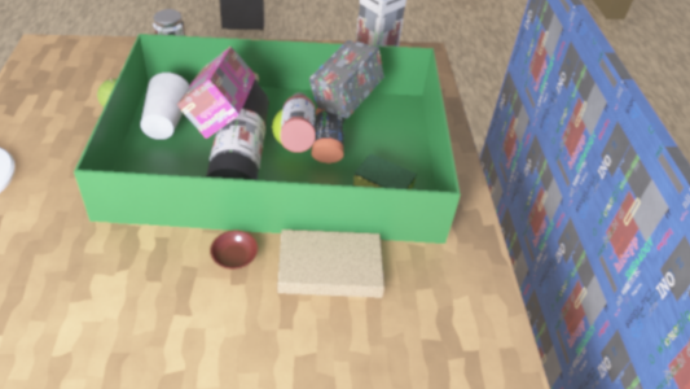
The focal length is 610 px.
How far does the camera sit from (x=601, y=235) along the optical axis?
1.09m

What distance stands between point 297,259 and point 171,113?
1.276 feet

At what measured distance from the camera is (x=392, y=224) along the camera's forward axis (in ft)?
3.28

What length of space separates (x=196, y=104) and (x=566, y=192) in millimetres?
732

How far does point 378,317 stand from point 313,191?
8.30 inches

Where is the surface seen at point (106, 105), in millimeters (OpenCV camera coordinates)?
(-420, -156, 1027)

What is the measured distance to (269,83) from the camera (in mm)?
1276

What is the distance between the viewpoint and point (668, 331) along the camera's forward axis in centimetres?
90.9

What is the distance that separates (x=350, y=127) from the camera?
1.21 meters

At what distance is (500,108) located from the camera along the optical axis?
1586mm

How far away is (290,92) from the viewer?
1.28m

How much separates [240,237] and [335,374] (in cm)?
27.0

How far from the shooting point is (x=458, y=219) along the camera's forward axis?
3.516ft

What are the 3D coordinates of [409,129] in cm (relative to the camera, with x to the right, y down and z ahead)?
(12.8, -13.3, 122.2)
